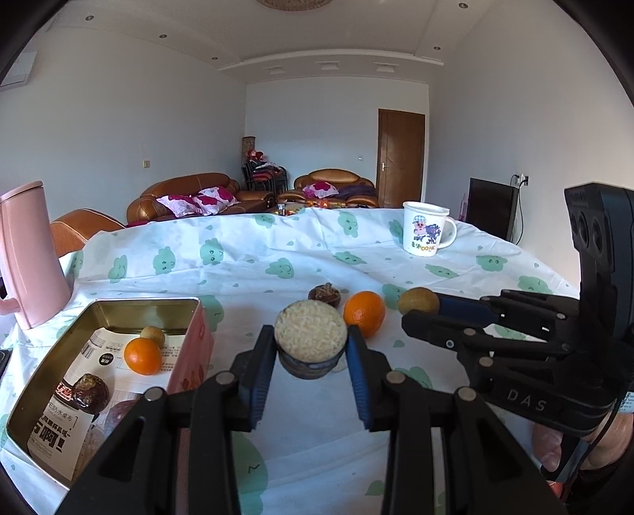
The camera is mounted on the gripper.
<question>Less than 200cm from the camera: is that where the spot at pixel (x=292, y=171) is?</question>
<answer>no</answer>
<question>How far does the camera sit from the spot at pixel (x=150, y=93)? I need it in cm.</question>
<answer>approx. 192.7cm</answer>
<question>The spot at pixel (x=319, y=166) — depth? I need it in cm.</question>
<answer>approx. 429.7cm</answer>
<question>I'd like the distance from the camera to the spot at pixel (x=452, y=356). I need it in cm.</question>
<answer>approx. 19.8cm</answer>
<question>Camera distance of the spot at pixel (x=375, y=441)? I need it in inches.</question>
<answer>approx. 4.9in</answer>
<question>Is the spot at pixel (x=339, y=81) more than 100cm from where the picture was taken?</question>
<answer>yes</answer>
